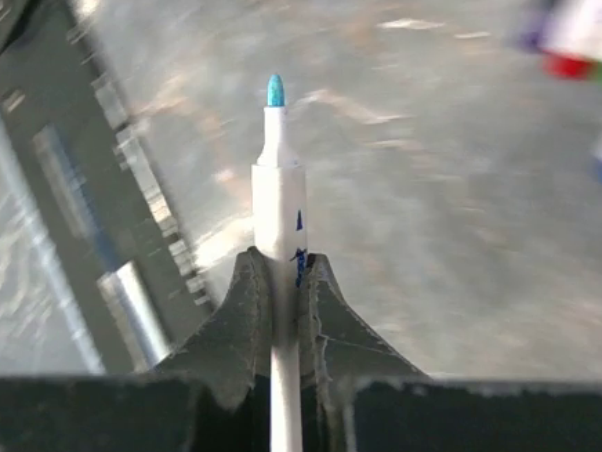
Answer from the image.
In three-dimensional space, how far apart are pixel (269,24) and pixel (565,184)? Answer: 12.7 centimeters.
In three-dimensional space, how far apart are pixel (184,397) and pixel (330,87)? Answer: 19.9 centimeters.
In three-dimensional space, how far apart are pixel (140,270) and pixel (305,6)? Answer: 17.2 centimeters.
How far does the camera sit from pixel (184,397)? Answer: 3.5 centimeters.
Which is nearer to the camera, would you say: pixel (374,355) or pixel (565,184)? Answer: Pixel (374,355).
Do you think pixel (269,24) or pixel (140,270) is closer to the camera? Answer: Pixel (269,24).
